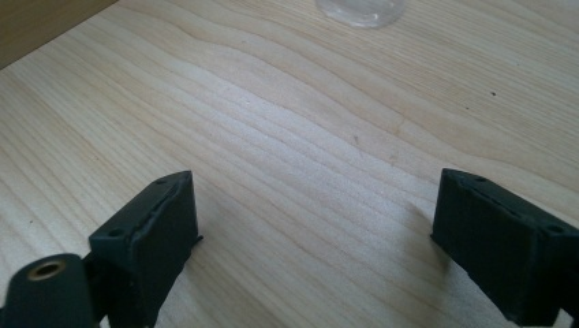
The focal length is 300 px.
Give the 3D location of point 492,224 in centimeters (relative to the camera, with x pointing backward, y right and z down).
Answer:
(-6.6, 4.6, 1.4)

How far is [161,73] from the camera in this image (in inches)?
5.43

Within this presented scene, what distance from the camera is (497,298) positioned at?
0.215 feet

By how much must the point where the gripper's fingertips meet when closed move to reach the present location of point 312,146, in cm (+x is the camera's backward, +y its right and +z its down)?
(-0.6, 0.0, -1.3)

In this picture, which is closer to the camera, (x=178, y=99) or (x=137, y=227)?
(x=137, y=227)

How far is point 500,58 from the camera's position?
14.2cm

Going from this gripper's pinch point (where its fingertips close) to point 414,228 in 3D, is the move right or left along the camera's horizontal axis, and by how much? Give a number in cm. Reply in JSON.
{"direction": "right", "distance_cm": 3.4}

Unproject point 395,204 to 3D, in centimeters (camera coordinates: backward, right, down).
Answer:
(-10.7, 3.8, 1.5)

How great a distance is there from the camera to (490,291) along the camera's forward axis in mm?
67

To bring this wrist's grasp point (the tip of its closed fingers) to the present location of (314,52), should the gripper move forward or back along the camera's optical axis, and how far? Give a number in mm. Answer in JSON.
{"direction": "forward", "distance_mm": 32}

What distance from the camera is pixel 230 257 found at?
98 mm

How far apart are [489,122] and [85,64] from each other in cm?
18.5

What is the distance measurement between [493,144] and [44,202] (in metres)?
0.173

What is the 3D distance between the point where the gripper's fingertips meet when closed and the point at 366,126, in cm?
3.4

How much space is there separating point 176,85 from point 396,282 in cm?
11.9

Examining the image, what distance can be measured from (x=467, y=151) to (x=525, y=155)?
0.073ft

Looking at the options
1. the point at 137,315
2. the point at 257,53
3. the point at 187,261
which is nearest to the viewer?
the point at 137,315

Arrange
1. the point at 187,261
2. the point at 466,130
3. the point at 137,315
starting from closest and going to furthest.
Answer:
the point at 137,315, the point at 187,261, the point at 466,130

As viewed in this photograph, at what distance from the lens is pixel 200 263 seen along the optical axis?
9.7 cm

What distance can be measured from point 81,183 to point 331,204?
0.094 meters

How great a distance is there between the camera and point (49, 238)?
0.101 meters

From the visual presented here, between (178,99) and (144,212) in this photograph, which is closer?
(144,212)

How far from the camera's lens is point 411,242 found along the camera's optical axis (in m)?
0.100

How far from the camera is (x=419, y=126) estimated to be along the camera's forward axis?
0.403ft

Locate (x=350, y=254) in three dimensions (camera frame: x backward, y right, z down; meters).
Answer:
(-0.098, 0.020, 0.030)

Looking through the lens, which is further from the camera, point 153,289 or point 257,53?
point 257,53

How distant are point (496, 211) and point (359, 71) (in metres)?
0.091
